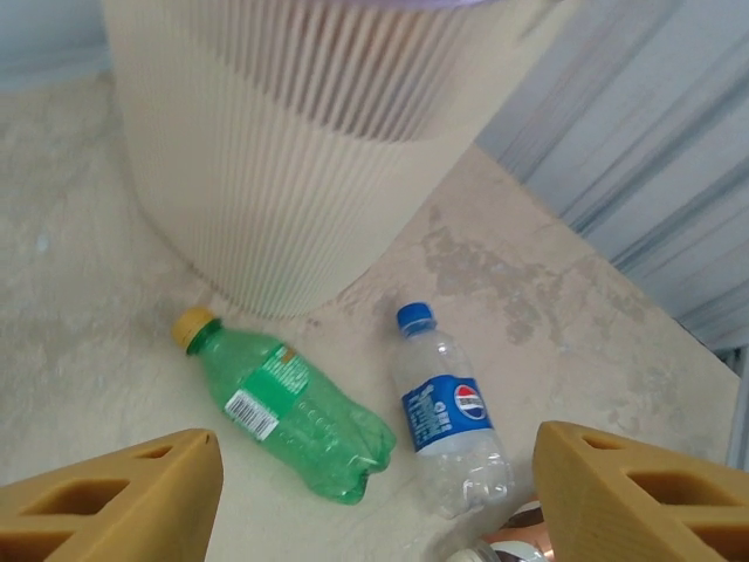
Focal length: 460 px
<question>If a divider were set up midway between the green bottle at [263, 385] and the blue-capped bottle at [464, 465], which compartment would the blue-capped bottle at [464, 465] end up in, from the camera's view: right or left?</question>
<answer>right</answer>
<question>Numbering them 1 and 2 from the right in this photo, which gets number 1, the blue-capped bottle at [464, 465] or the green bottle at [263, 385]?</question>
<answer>the blue-capped bottle</answer>
